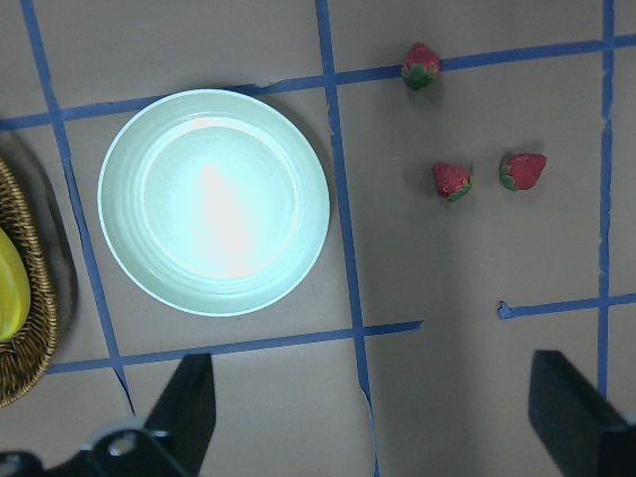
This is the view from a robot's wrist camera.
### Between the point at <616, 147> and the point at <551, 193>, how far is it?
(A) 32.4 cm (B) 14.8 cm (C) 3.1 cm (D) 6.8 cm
D

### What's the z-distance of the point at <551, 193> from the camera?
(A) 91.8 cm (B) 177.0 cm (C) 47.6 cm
C

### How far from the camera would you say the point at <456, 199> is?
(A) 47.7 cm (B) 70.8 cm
A

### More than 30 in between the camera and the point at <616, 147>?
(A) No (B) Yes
A

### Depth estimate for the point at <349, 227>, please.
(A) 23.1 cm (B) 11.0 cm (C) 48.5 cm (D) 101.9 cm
C

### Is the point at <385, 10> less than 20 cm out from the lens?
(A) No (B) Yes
A

